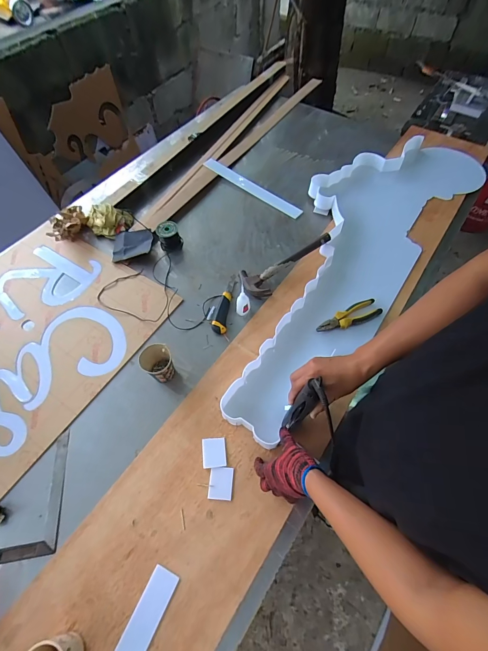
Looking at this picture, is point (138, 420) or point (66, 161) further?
point (66, 161)

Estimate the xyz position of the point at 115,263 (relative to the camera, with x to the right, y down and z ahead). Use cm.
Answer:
(-41.4, -19.8, 101.4)

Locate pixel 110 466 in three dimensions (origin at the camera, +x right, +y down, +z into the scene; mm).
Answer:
(-304, 321, 718)

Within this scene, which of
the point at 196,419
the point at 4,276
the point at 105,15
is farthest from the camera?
the point at 105,15

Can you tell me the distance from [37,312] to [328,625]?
1.450 metres

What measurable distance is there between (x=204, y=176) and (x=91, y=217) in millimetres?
450

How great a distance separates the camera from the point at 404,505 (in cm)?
33.3

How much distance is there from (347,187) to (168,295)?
802 mm

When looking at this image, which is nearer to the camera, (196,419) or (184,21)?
(196,419)

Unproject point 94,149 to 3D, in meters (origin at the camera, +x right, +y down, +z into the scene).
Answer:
(-0.849, -1.002, 1.800)

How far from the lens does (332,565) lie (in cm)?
121.0

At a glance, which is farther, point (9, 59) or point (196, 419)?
point (9, 59)

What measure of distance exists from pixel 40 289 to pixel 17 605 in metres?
0.765

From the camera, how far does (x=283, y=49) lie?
212.5 cm

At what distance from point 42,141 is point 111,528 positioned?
1.765m

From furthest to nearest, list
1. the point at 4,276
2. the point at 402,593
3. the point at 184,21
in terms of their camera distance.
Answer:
the point at 184,21 → the point at 4,276 → the point at 402,593

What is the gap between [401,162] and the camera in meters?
1.237

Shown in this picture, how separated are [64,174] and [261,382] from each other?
5.466 feet

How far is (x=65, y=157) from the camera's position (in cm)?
168.1

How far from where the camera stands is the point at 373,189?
1225 millimetres

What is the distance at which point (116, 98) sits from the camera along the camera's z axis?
1.747m

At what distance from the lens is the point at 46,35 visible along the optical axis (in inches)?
54.86

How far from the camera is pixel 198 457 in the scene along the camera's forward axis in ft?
2.304
